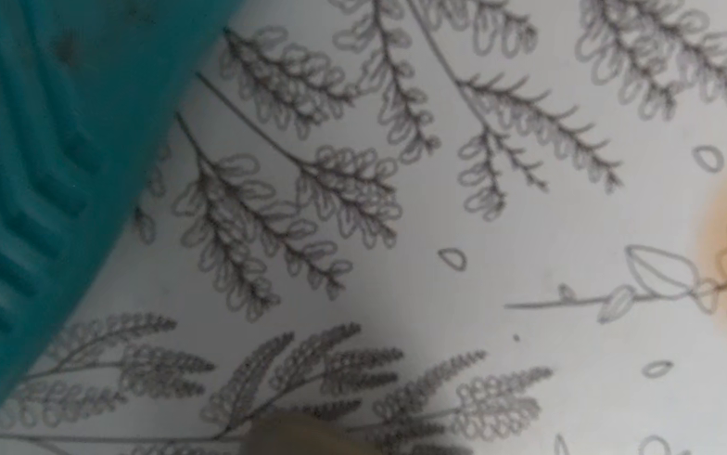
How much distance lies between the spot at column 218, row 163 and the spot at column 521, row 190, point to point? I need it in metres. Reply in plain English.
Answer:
~0.041 m
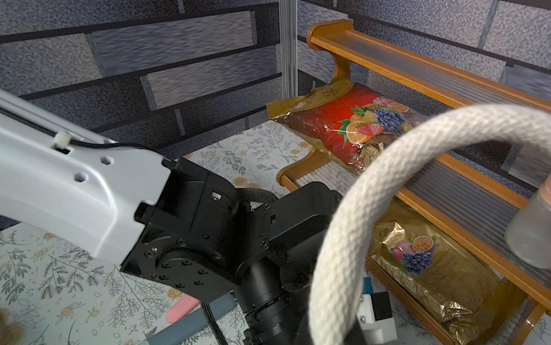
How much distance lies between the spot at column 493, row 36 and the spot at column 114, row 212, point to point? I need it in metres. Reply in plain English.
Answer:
~0.548 m
